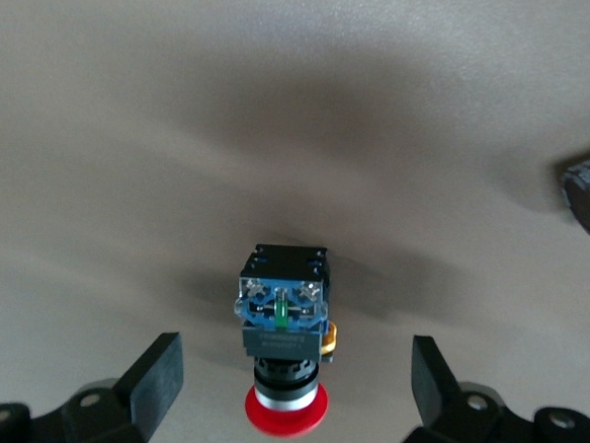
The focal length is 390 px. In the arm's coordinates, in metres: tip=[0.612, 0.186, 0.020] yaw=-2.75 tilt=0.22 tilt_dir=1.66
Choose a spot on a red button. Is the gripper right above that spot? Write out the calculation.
Red button: at (284, 336)
Where the gripper would land: (300, 344)
Offset right in the picture ≈ -0.006 m
Offset up in the picture ≈ 0.010 m
Picture right, in the arm's axes = (cos(yaw), sin(yaw)) = (cos(-2.75), sin(-2.75)) = (-0.924, -0.382)
Picture up, in the arm's axes = (-sin(yaw), cos(yaw)) = (0.382, -0.924)
Move = offset right · picture right + offset up · picture up = -0.006 · (-0.924, -0.382) + 0.010 · (0.382, -0.924) = (0.009, -0.007) m
Goal = tip + move = (0.612, 0.186) + (0.009, -0.007) = (0.621, 0.179) m
Distance to move = √(0.009² + (-0.007)²) = 0.011 m
Lined up (within 0.02 m)? 0.011 < 0.02, so yes
